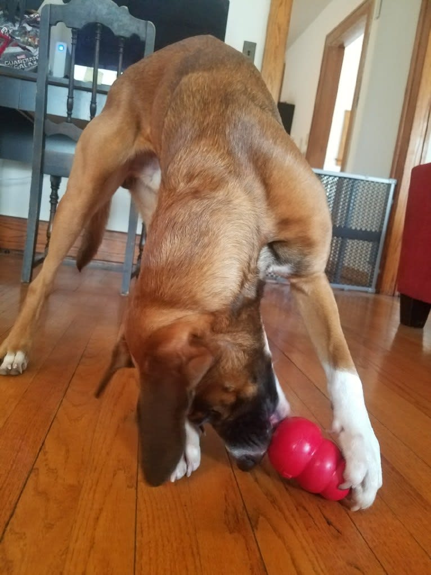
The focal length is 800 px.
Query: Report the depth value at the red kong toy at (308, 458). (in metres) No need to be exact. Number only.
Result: 0.78
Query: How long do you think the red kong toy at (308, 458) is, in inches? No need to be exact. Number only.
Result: 4
